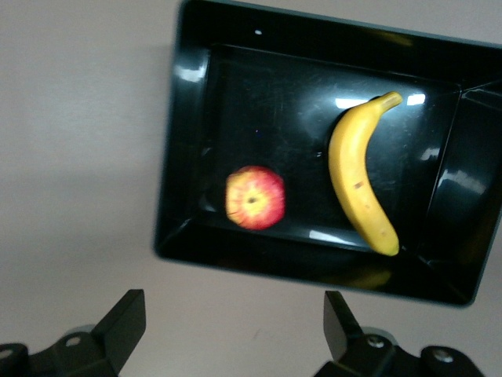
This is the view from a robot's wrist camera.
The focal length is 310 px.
Question: The gripper needs to line up with the apple near [254, 196]; what side-to-side move does that take? (in centimetres)
Answer: right by 1.1 cm

Question: How far up or down in the gripper frame must the TCP shift to be aligned with the banana near [358, 184]?
1) up by 5.5 cm
2) down by 5.5 cm
Answer: 1

Question: Give the end-effector-frame move to the box near [183, 142], all three parts.
1) left by 6.4 cm; down by 10.0 cm; forward by 16.6 cm
2) right by 6.4 cm; up by 10.0 cm; forward by 16.6 cm
3) right by 6.4 cm; down by 10.0 cm; forward by 16.6 cm
4) left by 6.4 cm; up by 10.0 cm; forward by 16.6 cm
Answer: 4

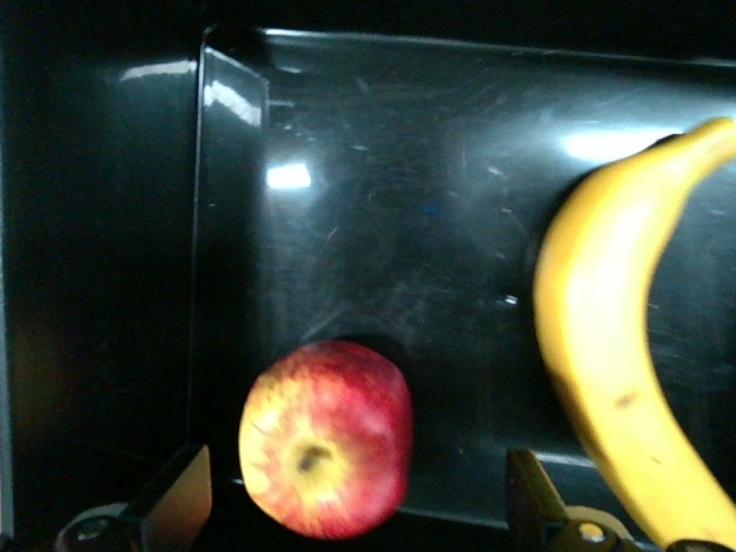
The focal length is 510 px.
Question: The gripper needs to line up with the apple; what side-to-side move does that take? (in centimetres)
Answer: left by 1.1 cm

Question: How far up or down in the gripper frame must the TCP shift to be aligned with the apple? (in centimetres)
Answer: up by 0.7 cm

Question: Give the end-effector-frame move to the banana, all three parts.
1) right by 9.3 cm; down by 3.3 cm; forward by 2.4 cm
2) right by 9.3 cm; up by 3.3 cm; forward by 2.4 cm
3) left by 9.3 cm; down by 3.3 cm; forward by 2.4 cm
4) left by 9.3 cm; up by 3.3 cm; forward by 2.4 cm
Answer: 2

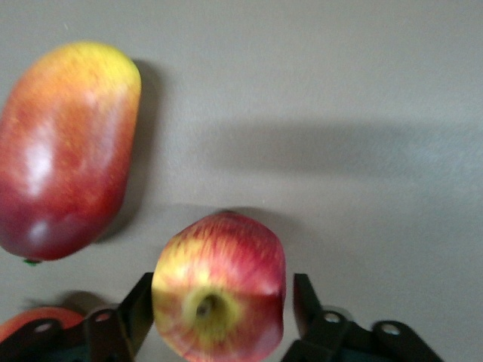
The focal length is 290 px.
Question: The gripper needs to line up with the mango near [64, 151]; what side-to-side move does that take?
1) right by 7.2 cm
2) left by 7.2 cm
Answer: 2

Question: How far up or down in the gripper frame must the TCP shift to be aligned with the apple near [219, 264]?
1) up by 3.2 cm
2) down by 3.2 cm
Answer: 1

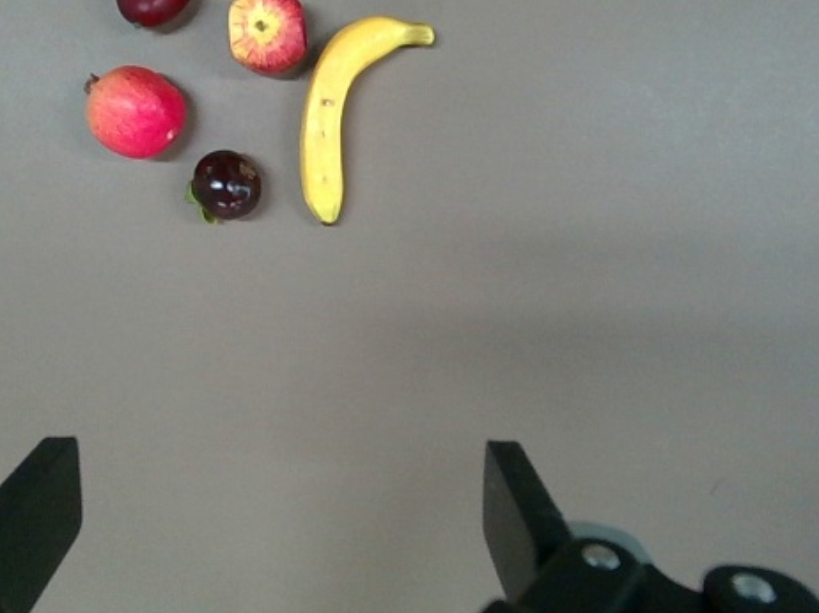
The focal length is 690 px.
Question: The gripper needs to line up with the banana near [332, 108]; what side-to-side move does that take? (in centimetres)
Answer: right by 1.6 cm

Question: How far up or down in the gripper frame must the TCP shift to be aligned with the banana near [332, 108]?
1) up by 11.6 cm
2) down by 11.6 cm
Answer: 1

